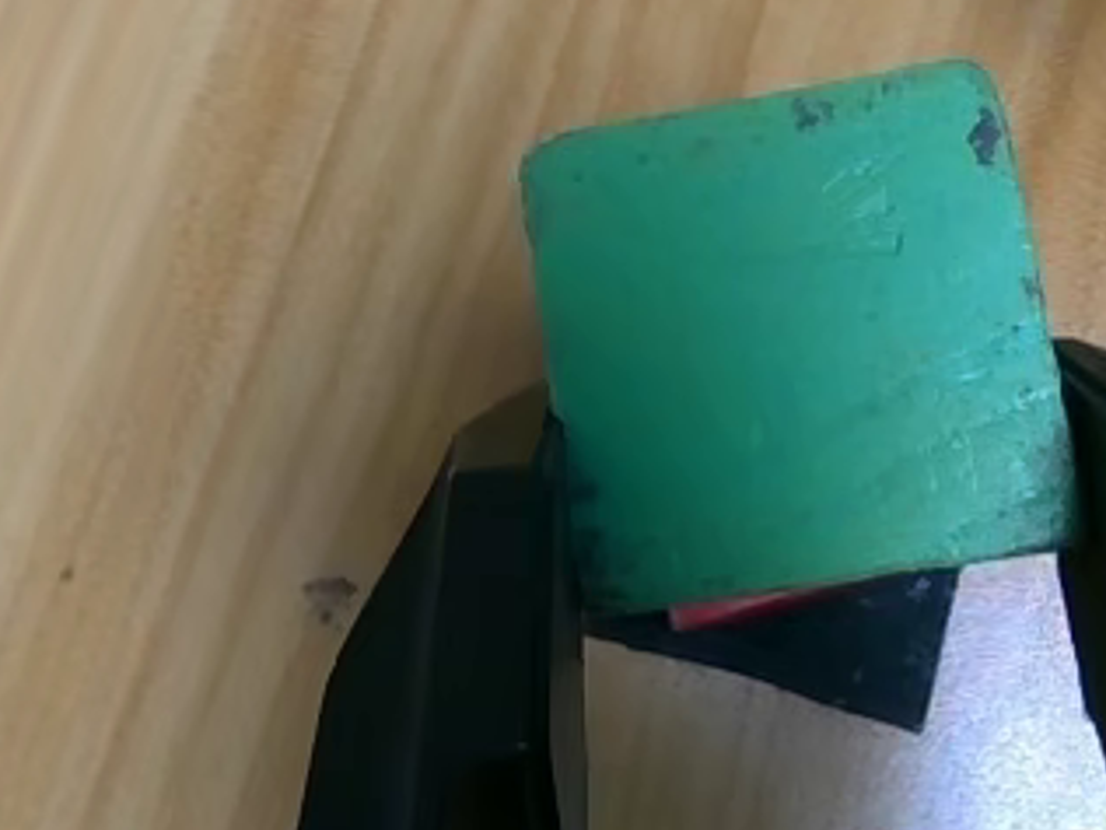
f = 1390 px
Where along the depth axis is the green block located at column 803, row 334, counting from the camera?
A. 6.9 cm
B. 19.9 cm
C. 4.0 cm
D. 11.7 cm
D
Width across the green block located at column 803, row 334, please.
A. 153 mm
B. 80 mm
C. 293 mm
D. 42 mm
D
